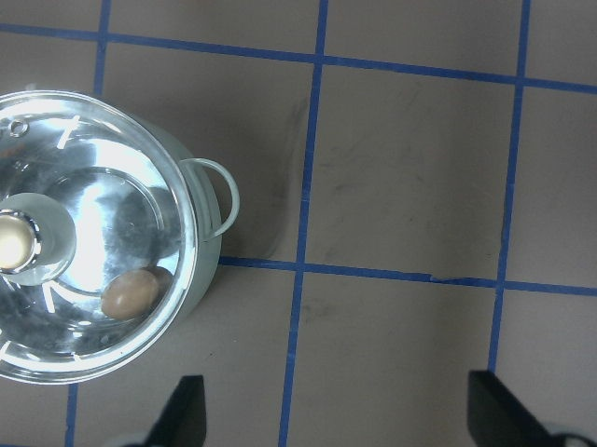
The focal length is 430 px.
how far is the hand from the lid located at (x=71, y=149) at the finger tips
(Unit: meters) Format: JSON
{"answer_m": 0.366}
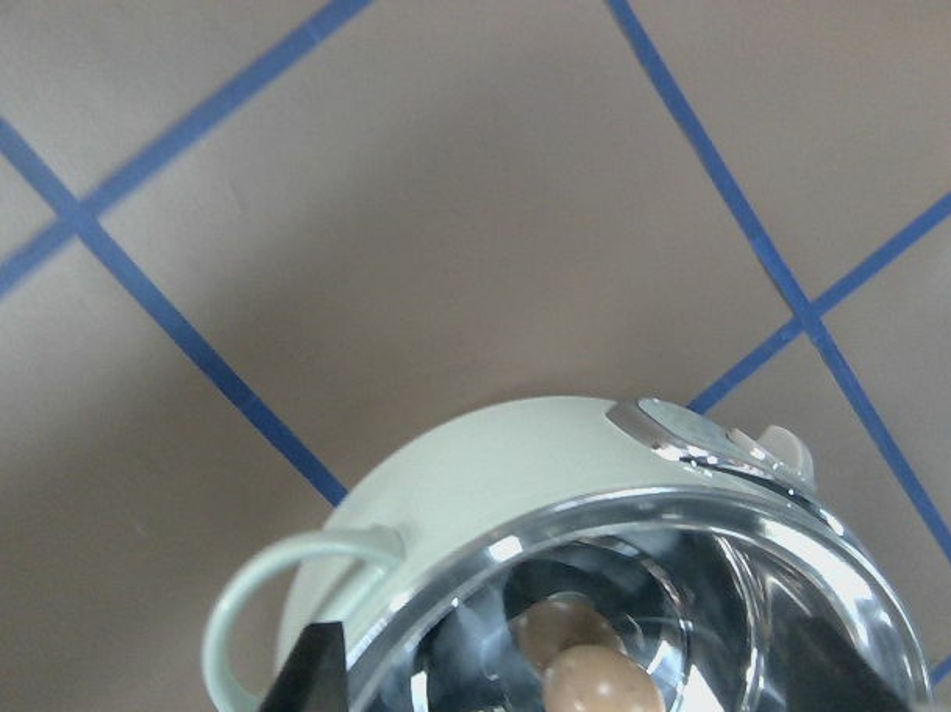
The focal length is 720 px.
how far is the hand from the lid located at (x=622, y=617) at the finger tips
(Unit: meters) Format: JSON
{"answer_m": 0.182}
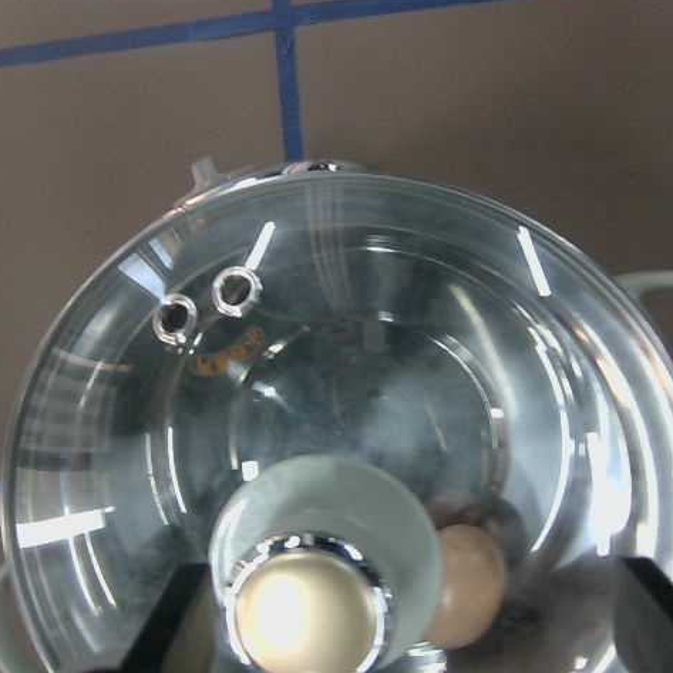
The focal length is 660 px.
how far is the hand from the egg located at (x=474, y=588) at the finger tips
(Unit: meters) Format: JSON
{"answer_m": 0.121}
